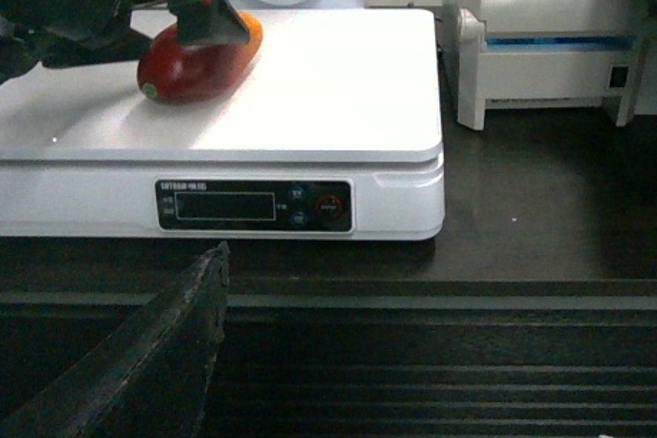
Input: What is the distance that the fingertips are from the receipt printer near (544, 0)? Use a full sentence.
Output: From the fingertips, the distance to the receipt printer near (544, 0) comes to 438 millimeters.
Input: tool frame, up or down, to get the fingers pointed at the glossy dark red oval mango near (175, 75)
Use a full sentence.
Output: In the tool frame, pointing straight at the glossy dark red oval mango near (175, 75) requires the gripper to move down.
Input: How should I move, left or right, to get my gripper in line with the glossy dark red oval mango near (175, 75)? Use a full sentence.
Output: Compared with the jaws, the glossy dark red oval mango near (175, 75) is off to the left.
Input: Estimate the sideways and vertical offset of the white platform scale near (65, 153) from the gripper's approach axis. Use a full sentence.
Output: The alignment correction needed for the white platform scale near (65, 153) in the gripper frame is 235 millimeters left and 129 millimeters down.
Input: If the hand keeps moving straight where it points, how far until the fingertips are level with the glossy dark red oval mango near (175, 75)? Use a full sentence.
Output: The approach depth from the fingertips to the glossy dark red oval mango near (175, 75) is about 277 millimeters.
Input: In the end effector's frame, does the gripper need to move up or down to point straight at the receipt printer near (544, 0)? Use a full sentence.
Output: In the tool frame, pointing straight at the receipt printer near (544, 0) requires the gripper to move down.
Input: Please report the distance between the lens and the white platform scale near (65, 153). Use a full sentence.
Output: The distance between the lens and the white platform scale near (65, 153) is 377 millimeters.
